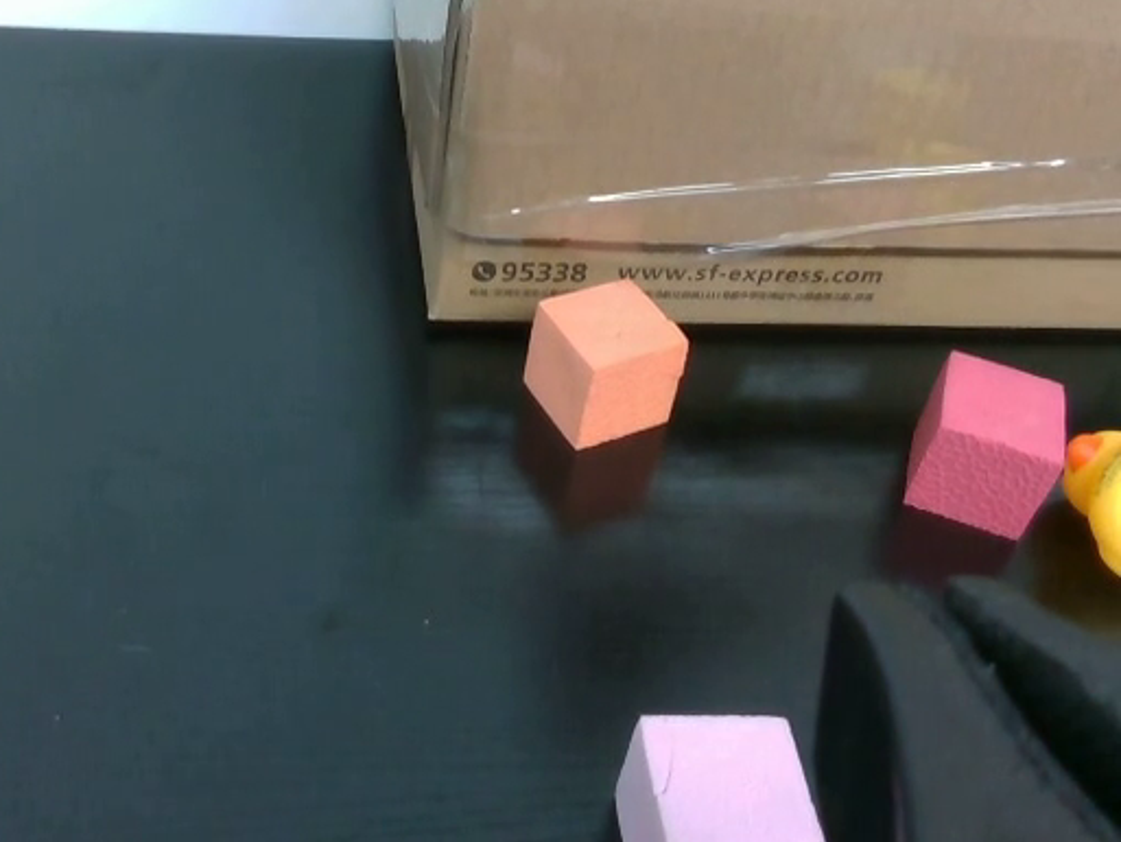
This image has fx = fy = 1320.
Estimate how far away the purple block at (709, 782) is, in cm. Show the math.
True size ≈ 4.4 cm
Edges: (617, 782), (805, 782)
Size in pixels = 805 − 617 = 188 px
Depth = focal length × true size / size in pixels = 1320 × 4.4 / 188 = 30.9 cm
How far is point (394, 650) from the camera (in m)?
0.362
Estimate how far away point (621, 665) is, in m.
0.365
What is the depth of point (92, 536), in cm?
38.5
